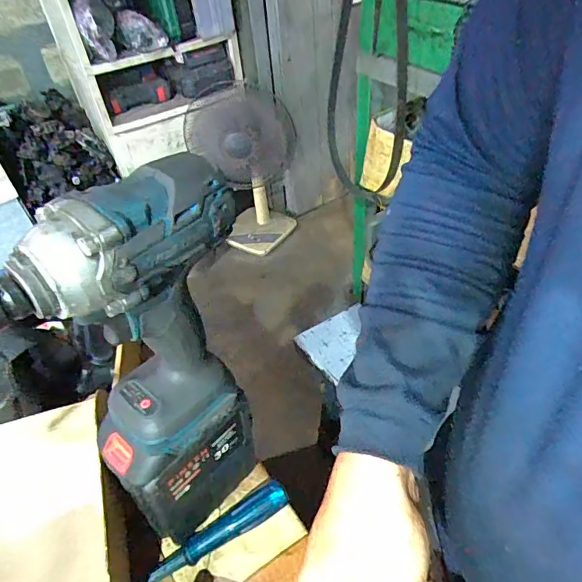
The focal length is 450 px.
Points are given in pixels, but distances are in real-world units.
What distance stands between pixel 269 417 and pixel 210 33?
4.564 ft

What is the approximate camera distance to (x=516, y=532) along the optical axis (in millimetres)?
233

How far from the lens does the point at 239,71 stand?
2090mm

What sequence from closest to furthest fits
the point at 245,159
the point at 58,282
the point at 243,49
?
the point at 58,282, the point at 245,159, the point at 243,49

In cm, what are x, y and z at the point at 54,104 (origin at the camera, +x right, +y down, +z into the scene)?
(-93.1, -73.2, 177.6)

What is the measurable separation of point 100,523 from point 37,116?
1.677 meters

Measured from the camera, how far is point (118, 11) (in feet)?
4.886

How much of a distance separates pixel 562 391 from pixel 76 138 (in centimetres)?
192.1

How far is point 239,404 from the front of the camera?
386 millimetres

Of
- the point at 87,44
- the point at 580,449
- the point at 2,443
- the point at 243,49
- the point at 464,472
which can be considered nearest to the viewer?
the point at 580,449

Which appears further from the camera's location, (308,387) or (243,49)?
(243,49)

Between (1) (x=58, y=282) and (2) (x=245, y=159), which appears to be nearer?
(1) (x=58, y=282)

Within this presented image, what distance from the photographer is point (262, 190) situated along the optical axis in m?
2.020

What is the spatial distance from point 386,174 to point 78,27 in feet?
3.694

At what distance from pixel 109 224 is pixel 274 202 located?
2.005 meters

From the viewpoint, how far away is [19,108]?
161.9 cm

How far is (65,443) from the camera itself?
1.452 ft

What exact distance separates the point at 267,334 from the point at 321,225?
641 millimetres

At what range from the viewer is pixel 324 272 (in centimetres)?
199.1

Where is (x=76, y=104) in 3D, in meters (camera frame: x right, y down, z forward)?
(-0.873, -0.759, 1.834)

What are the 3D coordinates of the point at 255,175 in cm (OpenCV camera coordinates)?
(-15.0, -48.8, 190.4)

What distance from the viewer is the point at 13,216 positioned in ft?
5.292
